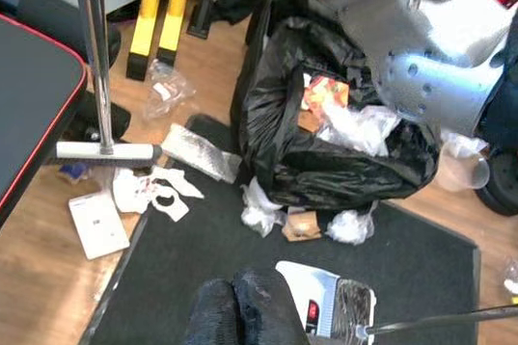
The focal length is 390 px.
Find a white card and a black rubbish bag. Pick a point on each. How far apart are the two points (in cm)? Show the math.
White card: at (98, 225), depth ≈ 84.6 cm
Black rubbish bag: at (302, 170), depth ≈ 89.8 cm
Offset in the image plane ≈ 46.9 cm
Depth offset = 89.8 - 84.6 = 5.2 cm
Distance = √(offset in the image plane² + depth offset²) = √(46.9² + 5.2²) = 47.2 cm
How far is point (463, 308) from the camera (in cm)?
103.4
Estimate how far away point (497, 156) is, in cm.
118.3
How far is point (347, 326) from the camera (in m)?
0.852
